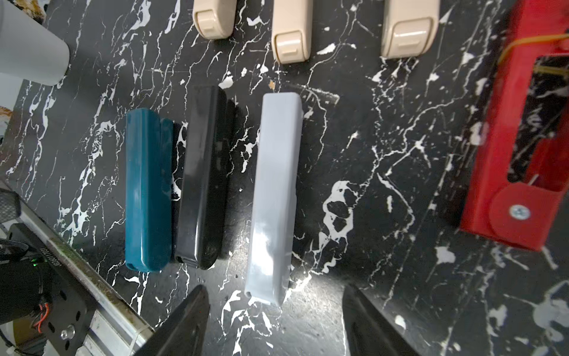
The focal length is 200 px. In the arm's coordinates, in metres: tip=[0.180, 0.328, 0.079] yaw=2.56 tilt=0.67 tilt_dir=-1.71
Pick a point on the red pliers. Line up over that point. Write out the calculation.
Red pliers: at (489, 172)
Where the gripper would land: (305, 259)
Error right in the picture ≈ 0.109 m
Error up in the picture ≈ 0.057 m
Picture right, in the arm's axes = (cos(yaw), sin(yaw)) = (cos(2.56), sin(2.56)) = (-0.836, 0.549)
Picture up, in the arm's axes = (-sin(yaw), cos(yaw)) = (-0.549, -0.836)
Move = error right × picture right + error up × picture up = 0.109 × (-0.836, 0.549) + 0.057 × (-0.549, -0.836) = (-0.122, 0.012) m
Goal = tip + move = (0.180, 0.328) + (-0.122, 0.012) = (0.058, 0.340) m
Distance to move = √((-0.122)² + 0.012²) = 0.123 m
Lined up already (within 0.02 m)? 0.123 ≥ 0.02, so no
